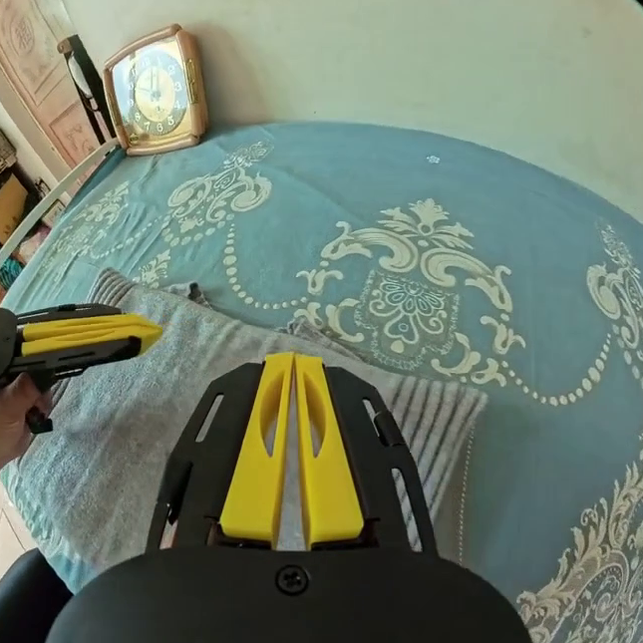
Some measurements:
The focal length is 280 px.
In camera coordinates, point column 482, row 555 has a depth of 16 centimeters.
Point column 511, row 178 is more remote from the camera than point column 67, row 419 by 18 centimeters.
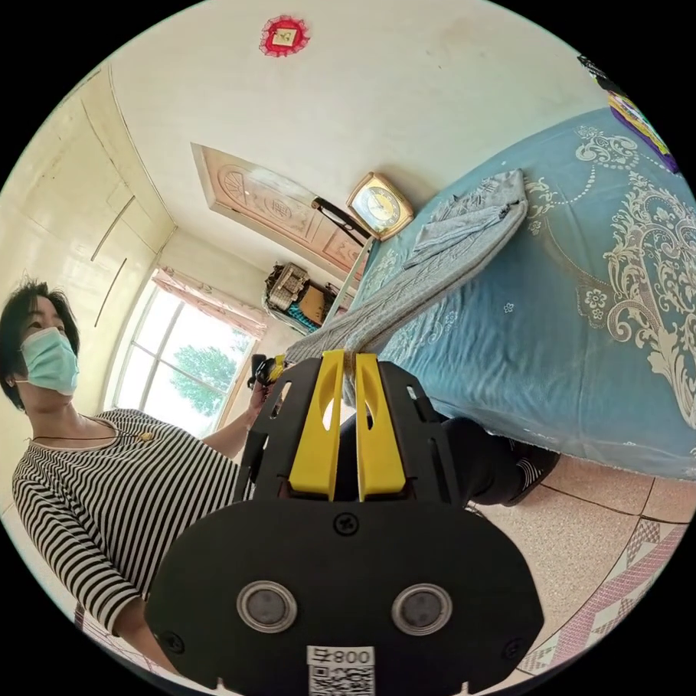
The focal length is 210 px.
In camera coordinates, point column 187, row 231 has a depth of 248 centimeters.
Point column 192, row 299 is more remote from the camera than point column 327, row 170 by 154 centimeters.
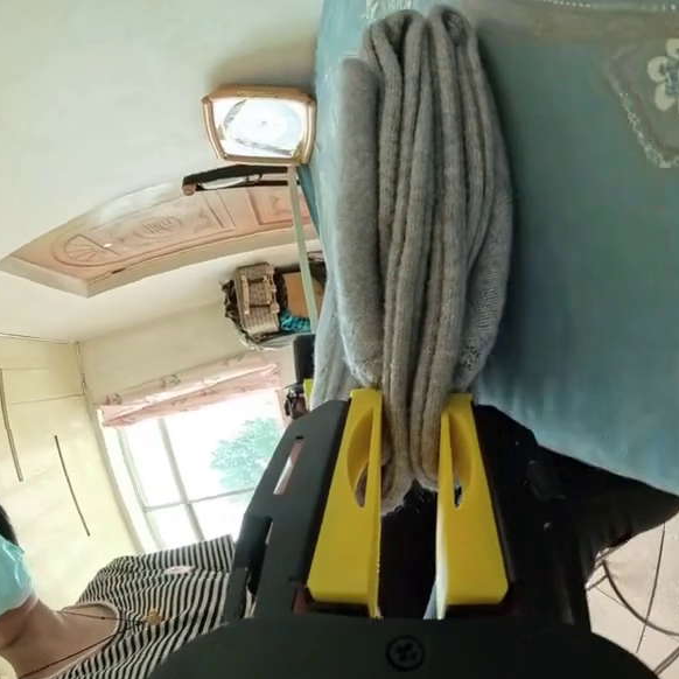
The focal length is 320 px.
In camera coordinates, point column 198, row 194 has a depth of 152 centimeters.
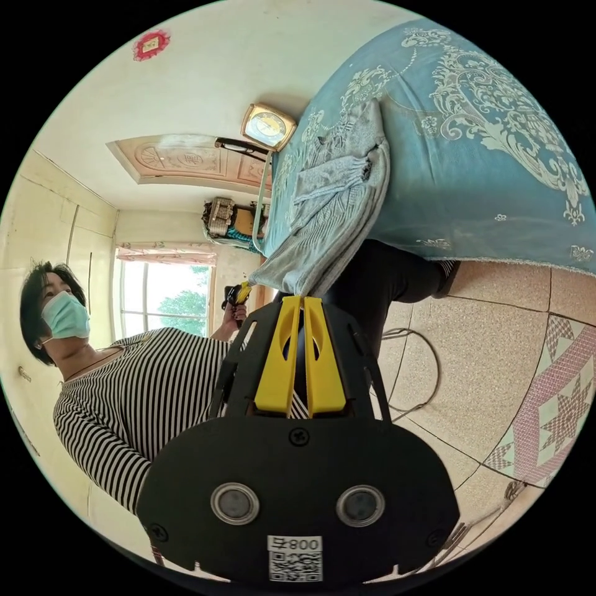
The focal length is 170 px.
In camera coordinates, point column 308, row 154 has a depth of 57 centimeters.
